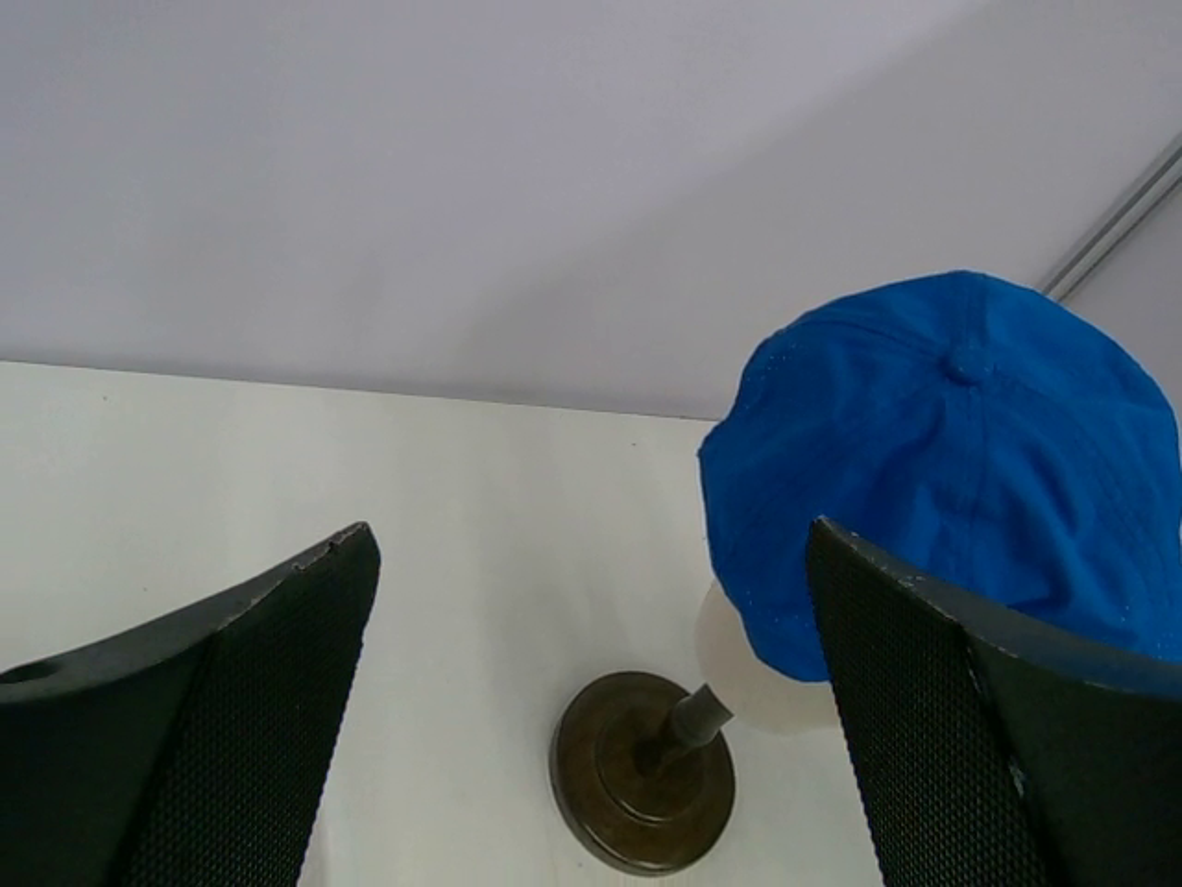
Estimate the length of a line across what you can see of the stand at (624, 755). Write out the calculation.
True size ≈ 15.1 cm
Opposite edges: (576, 697), (706, 853)
Size in the image = √((706 - 576)² + (853 - 697)²) = 203 px
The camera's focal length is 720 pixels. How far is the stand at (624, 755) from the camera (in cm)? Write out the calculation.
Depth = focal length × true size / size in the image = 720 × 15.1 / 203 = 53.6 cm
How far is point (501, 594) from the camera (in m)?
0.654
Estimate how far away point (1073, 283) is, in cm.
86.5
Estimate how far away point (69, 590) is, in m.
0.528
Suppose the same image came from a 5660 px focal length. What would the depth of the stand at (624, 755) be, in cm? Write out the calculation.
Depth = focal length × true size / size in the image = 5660 × 15.1 / 203 = 421.0 cm
